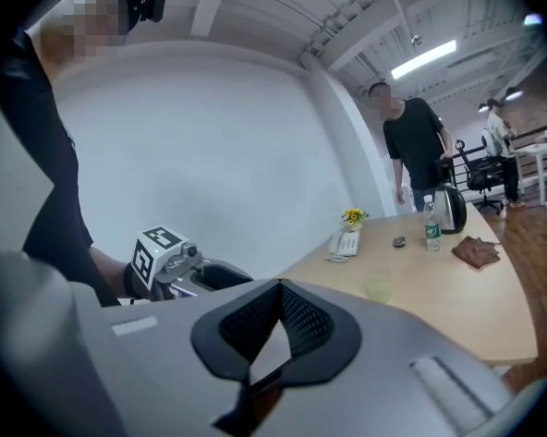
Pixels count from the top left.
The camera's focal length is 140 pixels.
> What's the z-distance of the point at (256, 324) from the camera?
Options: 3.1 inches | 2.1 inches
3.1 inches
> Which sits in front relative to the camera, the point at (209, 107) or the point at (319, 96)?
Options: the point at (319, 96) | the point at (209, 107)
the point at (209, 107)
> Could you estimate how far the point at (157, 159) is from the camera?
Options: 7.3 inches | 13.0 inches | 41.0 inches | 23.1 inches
23.1 inches
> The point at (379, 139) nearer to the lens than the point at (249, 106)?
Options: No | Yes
No
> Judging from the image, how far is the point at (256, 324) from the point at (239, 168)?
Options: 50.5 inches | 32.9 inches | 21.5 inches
32.9 inches
